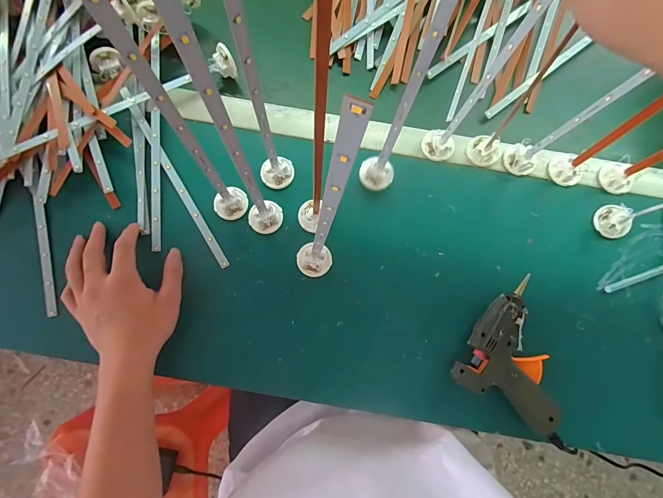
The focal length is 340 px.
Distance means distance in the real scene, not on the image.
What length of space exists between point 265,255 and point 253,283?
0.035 m

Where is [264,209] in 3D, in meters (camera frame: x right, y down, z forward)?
(-0.075, -0.042, 0.380)

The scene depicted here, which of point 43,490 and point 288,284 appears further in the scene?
point 43,490

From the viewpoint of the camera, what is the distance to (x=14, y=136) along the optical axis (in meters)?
0.387

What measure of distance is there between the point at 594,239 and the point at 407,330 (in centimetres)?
25.1

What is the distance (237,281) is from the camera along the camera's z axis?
384 millimetres

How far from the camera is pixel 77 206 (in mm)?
394

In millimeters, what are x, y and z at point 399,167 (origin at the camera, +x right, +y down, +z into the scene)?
(81, -96, 421)

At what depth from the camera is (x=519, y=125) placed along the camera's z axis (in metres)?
0.465

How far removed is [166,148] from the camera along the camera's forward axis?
409 mm

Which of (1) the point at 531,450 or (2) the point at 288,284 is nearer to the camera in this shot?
(2) the point at 288,284

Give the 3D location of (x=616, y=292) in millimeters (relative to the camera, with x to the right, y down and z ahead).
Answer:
(326, 51, 401)

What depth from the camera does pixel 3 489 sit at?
1026mm

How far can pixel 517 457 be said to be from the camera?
106.2 cm

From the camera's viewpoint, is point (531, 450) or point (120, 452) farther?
point (531, 450)

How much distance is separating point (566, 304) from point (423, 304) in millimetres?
165

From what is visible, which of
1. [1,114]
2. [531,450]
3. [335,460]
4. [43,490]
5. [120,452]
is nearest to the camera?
[120,452]

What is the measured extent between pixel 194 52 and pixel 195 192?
26.4 centimetres

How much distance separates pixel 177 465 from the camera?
1.872ft

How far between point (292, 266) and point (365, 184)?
12.7cm

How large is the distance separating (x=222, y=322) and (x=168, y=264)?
86 millimetres

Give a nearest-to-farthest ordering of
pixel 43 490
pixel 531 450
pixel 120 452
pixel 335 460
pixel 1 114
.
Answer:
pixel 120 452
pixel 335 460
pixel 1 114
pixel 43 490
pixel 531 450

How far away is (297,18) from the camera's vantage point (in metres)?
0.478
